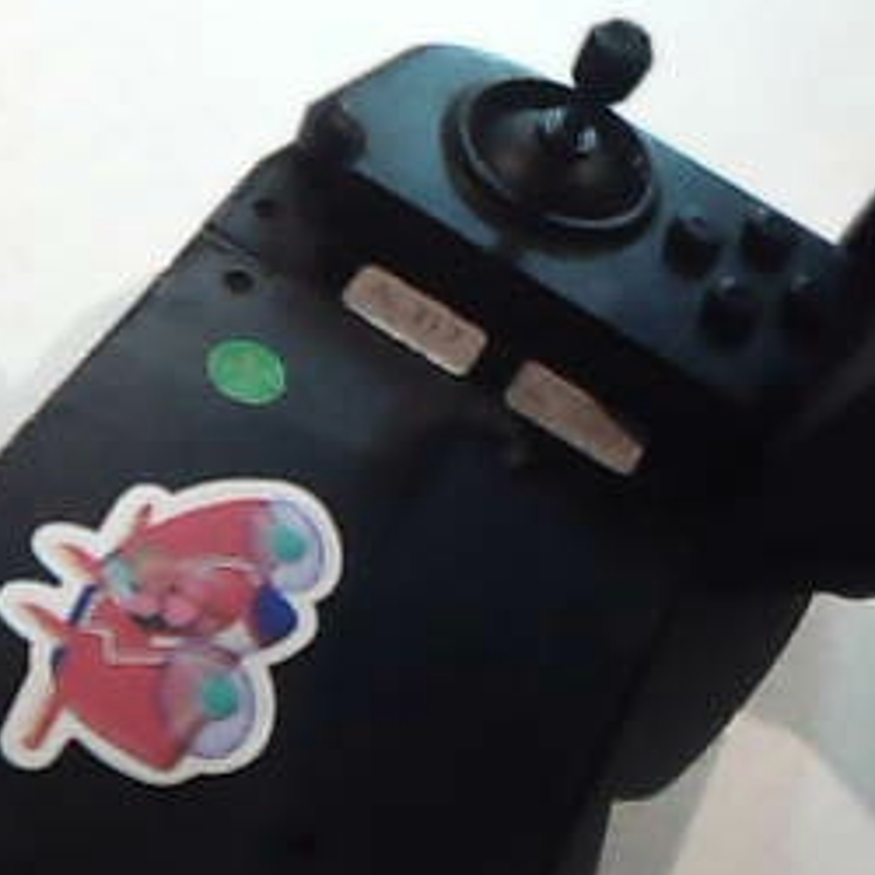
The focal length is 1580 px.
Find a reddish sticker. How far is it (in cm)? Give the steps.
Position in the image: (166, 624)
Edges: (23, 637), (317, 630)
Size in the image = √((317 - 23)² + (637 - 630)²) = 294 px
True size ≈ 3.3 cm
Depth = focal length · true size / size in the image = 1580 · 3.3 / 294 = 17.7 cm
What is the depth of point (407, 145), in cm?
21.0
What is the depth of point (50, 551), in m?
0.17
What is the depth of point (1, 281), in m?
0.23
